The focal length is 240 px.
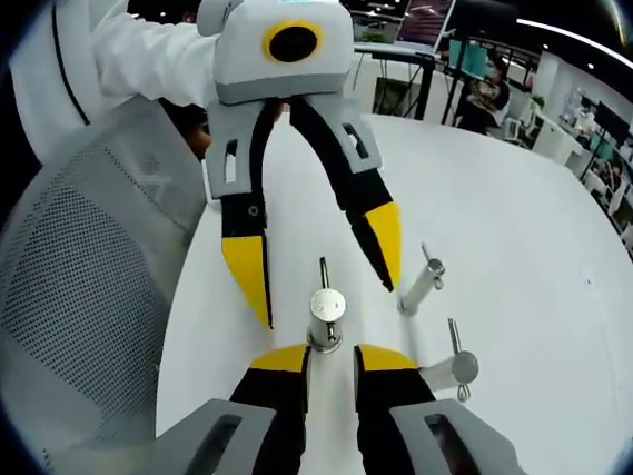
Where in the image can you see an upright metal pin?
(327, 307)

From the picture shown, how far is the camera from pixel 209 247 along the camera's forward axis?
22.5 centimetres

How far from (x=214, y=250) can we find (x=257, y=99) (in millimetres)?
157

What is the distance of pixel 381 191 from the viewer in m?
0.126

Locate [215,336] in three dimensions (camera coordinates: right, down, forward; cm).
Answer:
(-8.2, 7.9, 16.6)

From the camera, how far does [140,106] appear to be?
0.188 m

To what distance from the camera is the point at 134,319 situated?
6.53 inches

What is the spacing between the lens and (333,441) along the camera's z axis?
0.382ft

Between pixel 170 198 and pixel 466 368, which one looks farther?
pixel 170 198

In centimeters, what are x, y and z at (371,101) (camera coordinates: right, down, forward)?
(45.9, -116.0, 175.0)

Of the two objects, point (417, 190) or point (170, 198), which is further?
point (417, 190)

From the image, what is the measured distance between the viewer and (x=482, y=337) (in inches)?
6.35

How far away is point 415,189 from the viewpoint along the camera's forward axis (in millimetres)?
297

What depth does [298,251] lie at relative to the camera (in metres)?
0.224

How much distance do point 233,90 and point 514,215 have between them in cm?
39.8

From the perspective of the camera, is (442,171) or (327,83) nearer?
(327,83)

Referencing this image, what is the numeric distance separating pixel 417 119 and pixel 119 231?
2.938ft

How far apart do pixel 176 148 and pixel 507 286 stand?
0.425 meters
